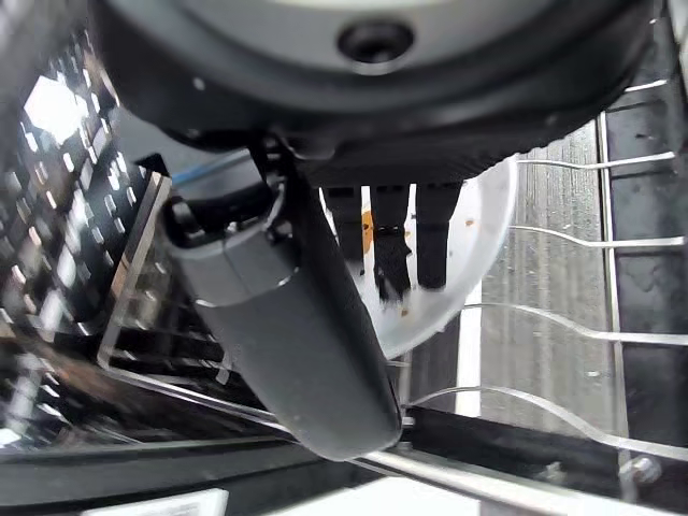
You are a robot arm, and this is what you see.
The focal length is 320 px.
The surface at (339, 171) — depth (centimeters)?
About 6.7 cm

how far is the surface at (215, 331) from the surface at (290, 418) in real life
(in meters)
About 0.034 m

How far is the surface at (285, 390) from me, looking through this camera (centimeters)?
About 7.6 cm

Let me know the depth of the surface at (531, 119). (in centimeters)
About 4.9 cm

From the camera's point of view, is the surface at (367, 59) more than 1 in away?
Yes

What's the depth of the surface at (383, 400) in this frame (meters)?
About 0.090 m

